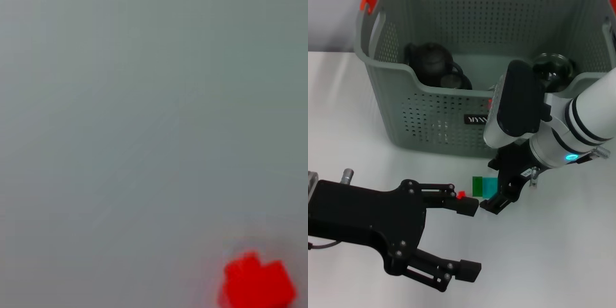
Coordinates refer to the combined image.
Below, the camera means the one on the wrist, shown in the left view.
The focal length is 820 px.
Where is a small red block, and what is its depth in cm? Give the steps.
Position in the image: (257, 291)
Edge pixels: (221, 305), (288, 271)
Span in the image = √((288 − 221)² + (305 − 271)²) = 75 px
Physical span ≈ 1.8 cm
Distance from the camera = focal length × physical span ÷ span in the image = 820 × 1.8 ÷ 75 = 19.7 cm
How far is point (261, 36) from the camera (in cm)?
24.2
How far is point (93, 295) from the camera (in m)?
0.205
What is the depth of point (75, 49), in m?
0.237
